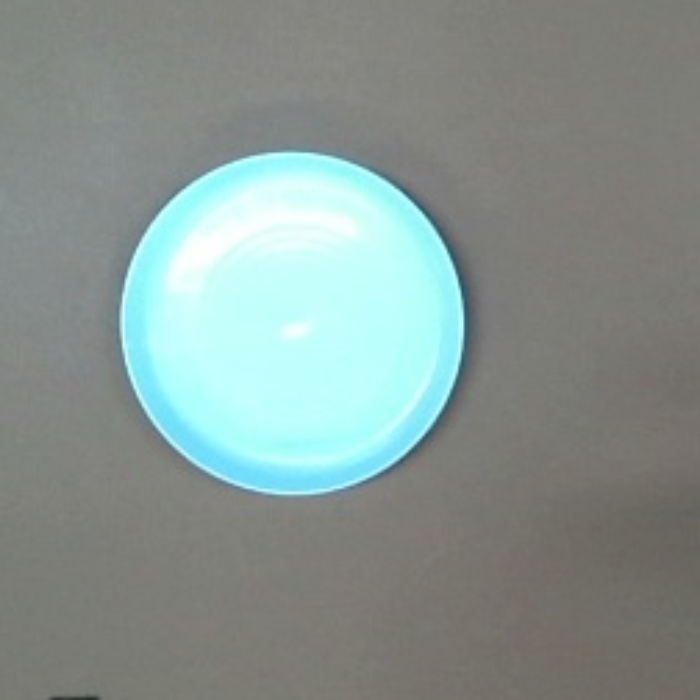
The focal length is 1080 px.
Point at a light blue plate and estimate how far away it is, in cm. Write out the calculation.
Location: (293, 290)
Opposite edges: (123, 323), (462, 323)
Apparent size = 462 - 123 = 339 px
True size ≈ 18.5 cm
Depth = focal length · true size / apparent size = 1080 · 18.5 / 339 = 58.9 cm
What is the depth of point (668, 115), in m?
0.595
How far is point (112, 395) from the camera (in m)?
0.604
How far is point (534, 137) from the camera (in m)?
0.595
